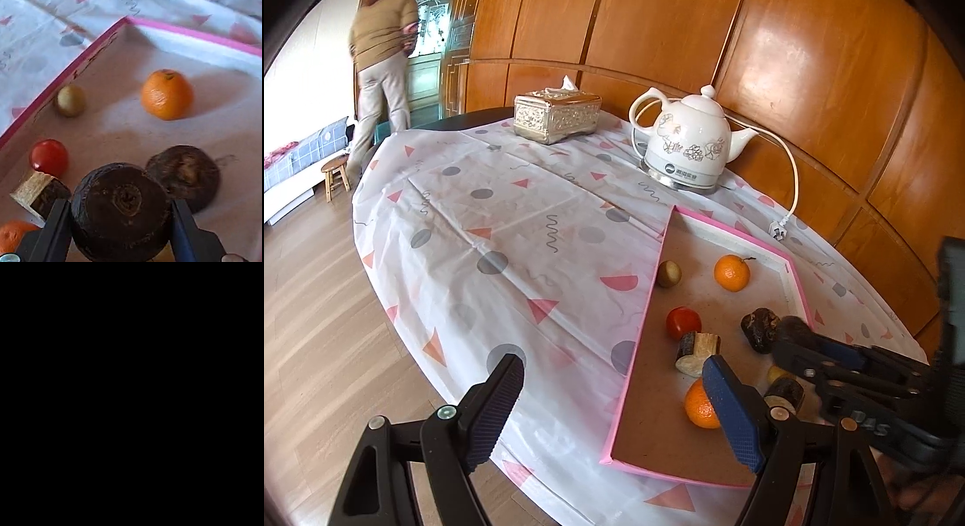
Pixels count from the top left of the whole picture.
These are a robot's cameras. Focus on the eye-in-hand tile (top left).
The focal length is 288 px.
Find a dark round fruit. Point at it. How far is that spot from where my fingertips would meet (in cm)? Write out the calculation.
Where the fingertips would meet: at (121, 208), depth ≈ 12.9 cm
Dark round fruit: at (121, 215), depth ≈ 10.4 cm
Forward = object depth - fingertip depth = 10.4 - 12.9 = -2.5 cm
Right of the fingertips ≈ 0.0 cm
Down from the fingertips ≈ -0.4 cm
Total distance = √(forward² + right² + down²) = √((-2.5)² + 0.0² + (-0.4)²) = 2.5 cm
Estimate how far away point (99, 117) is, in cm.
23.5
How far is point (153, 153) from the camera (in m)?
0.208
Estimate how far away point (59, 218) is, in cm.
9.8
